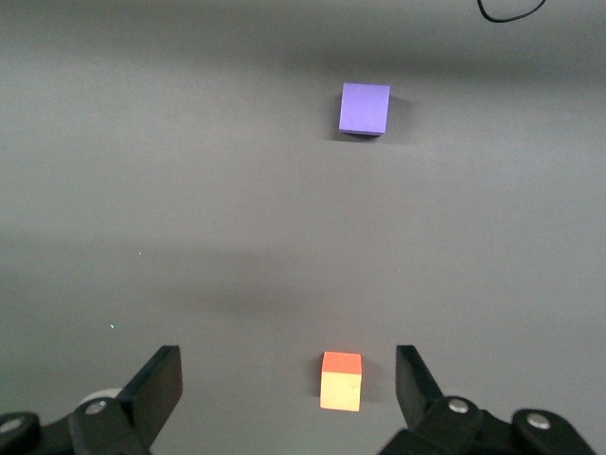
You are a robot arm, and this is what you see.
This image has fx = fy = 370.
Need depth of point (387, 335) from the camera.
~589 millimetres
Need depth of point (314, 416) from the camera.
~632 millimetres
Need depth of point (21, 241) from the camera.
~642 millimetres
